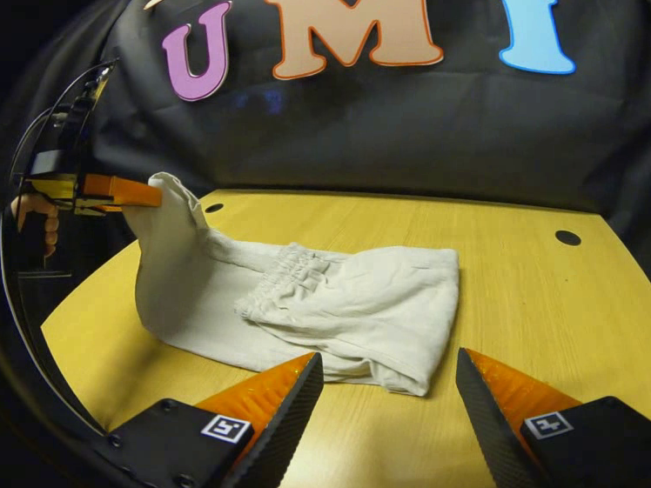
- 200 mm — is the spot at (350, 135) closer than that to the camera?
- No.
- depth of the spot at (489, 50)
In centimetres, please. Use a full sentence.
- In camera coordinates, the spot at (489, 50) has a depth of 27.9 cm.
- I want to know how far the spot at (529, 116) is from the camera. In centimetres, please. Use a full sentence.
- The estimated depth of the spot at (529, 116) from the camera is 32.3 cm.
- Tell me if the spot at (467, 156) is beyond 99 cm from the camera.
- No.
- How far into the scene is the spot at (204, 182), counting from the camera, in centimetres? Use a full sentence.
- Relative to the camera, the spot at (204, 182) sits at a depth of 71.4 cm.
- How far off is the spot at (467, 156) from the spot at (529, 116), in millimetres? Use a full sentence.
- A string stretched from the spot at (529, 116) to the spot at (467, 156) would measure 146 mm.
